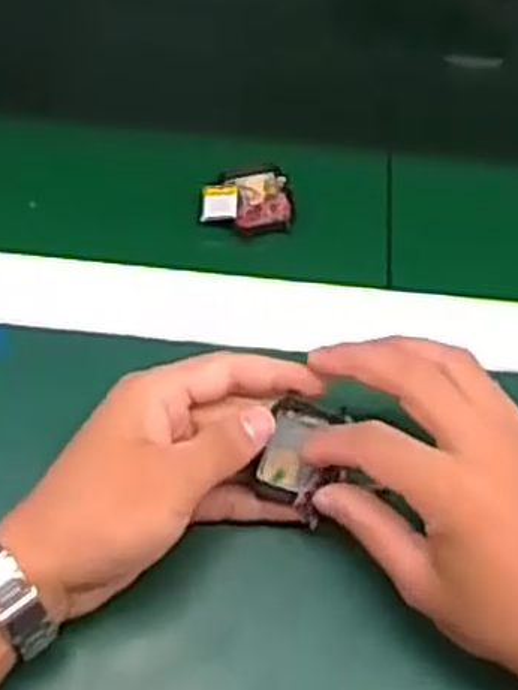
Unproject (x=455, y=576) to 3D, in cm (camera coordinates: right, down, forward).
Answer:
(7.2, 8.4, 39.3)

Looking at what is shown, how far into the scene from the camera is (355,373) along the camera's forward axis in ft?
1.38

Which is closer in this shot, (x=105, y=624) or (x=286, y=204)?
(x=105, y=624)

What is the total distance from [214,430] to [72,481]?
0.06 m

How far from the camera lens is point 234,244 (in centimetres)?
54.5

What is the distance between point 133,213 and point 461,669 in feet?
0.91

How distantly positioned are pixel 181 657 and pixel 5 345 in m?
0.17

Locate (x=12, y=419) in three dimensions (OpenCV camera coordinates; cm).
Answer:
(-12.0, 3.5, 50.5)

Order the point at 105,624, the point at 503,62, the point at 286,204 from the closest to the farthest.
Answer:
the point at 105,624
the point at 286,204
the point at 503,62

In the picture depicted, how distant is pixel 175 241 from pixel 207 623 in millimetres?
200

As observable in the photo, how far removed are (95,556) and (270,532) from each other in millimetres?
92

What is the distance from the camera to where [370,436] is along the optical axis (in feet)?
1.33

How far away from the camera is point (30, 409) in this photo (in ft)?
1.67

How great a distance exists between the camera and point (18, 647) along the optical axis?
1.307 feet

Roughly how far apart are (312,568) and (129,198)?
22.2 centimetres

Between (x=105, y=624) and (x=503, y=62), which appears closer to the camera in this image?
(x=105, y=624)

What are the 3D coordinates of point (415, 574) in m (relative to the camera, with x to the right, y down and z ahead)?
(0.060, 0.086, 0.409)

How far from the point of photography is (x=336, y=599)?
0.45 meters

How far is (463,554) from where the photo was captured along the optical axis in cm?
38.8

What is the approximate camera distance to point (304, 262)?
545 millimetres

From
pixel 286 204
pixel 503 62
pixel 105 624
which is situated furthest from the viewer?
pixel 503 62

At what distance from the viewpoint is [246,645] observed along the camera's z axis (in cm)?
44.2
